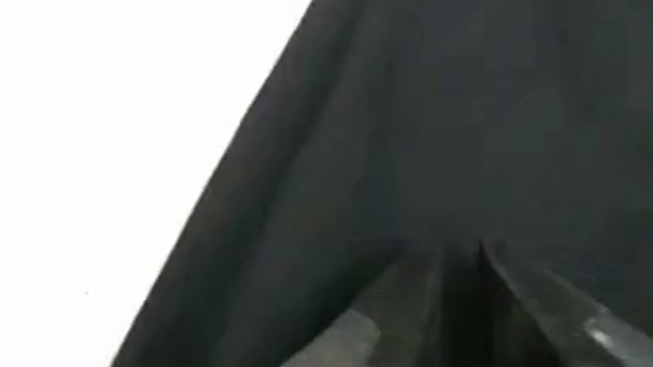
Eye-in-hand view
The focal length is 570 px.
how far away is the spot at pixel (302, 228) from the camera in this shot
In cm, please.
12.1 centimetres.
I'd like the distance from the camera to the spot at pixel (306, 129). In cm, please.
12.6 centimetres.
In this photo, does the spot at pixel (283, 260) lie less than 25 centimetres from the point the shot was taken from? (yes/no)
Yes.
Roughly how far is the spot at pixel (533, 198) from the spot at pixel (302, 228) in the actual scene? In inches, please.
2.0 inches.
